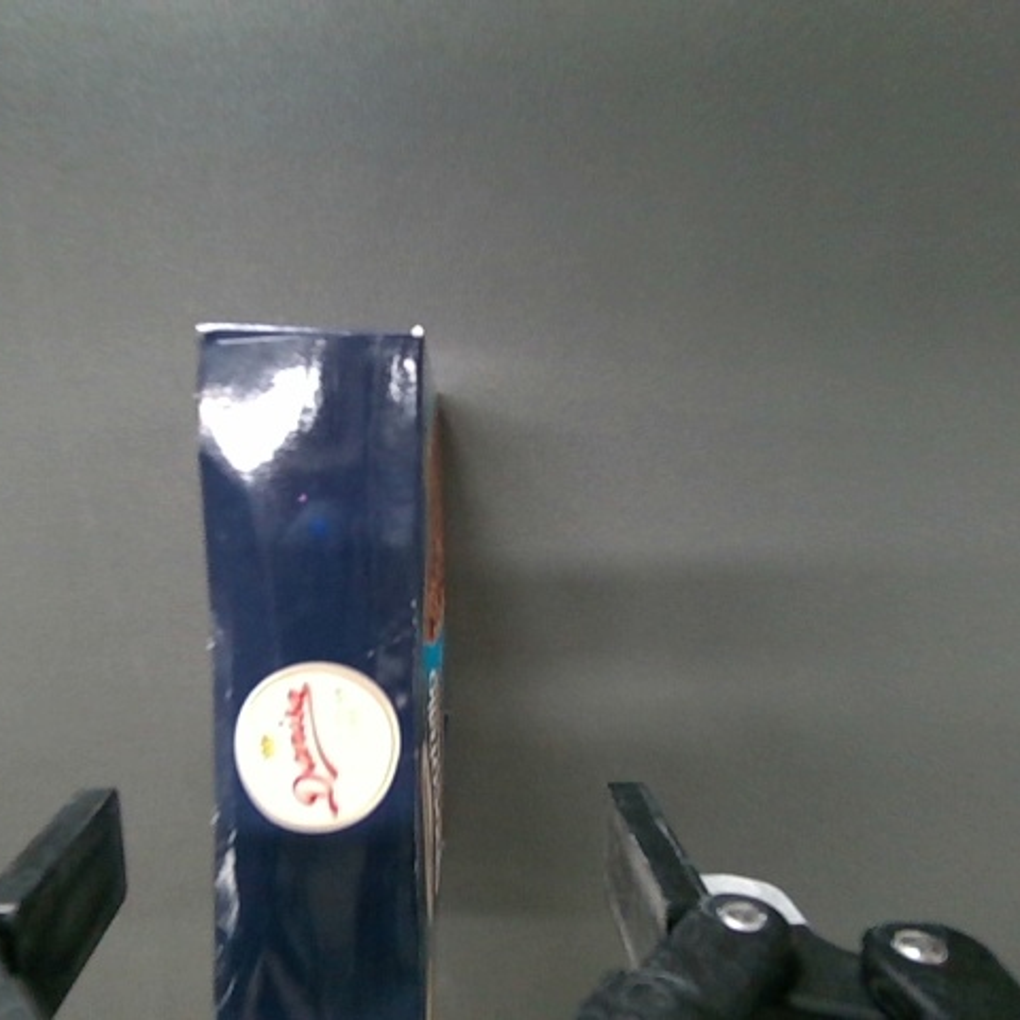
How wide must the gripper open to fit around the round red-white logo? Use mm. Number only.
=> 30
What is the distance between the camera and the round red-white logo? Use mm. Number only.
=> 151
